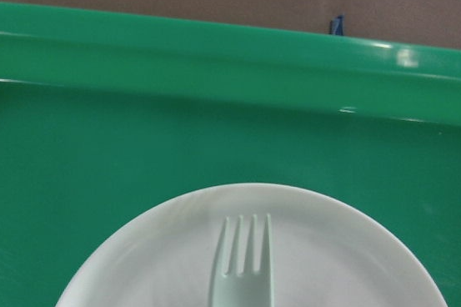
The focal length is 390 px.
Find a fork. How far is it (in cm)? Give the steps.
Location: (240, 297)
Edges: (209, 301), (273, 301)
Size in the image = 273 - 209 = 64 px
Real size ~ 2.6 cm
Distance = focal length * real size / size in the image = 390 * 2.6 / 64 = 15.8 cm
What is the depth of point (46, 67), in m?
0.172
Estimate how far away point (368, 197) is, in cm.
19.1
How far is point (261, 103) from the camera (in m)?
0.188
